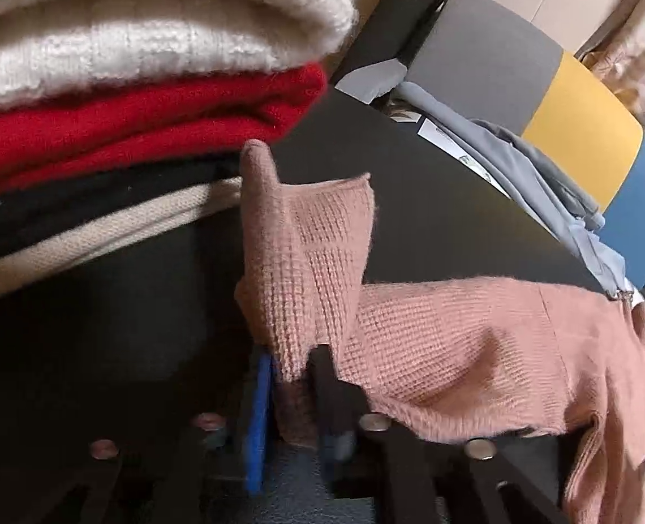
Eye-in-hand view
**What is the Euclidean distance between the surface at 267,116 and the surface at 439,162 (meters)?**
0.306 metres

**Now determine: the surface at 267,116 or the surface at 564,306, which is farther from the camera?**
the surface at 564,306

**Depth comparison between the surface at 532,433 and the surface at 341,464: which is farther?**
the surface at 532,433

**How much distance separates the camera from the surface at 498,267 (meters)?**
0.286 metres

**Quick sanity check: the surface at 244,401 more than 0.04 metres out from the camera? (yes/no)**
yes

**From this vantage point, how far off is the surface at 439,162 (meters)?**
0.392 metres

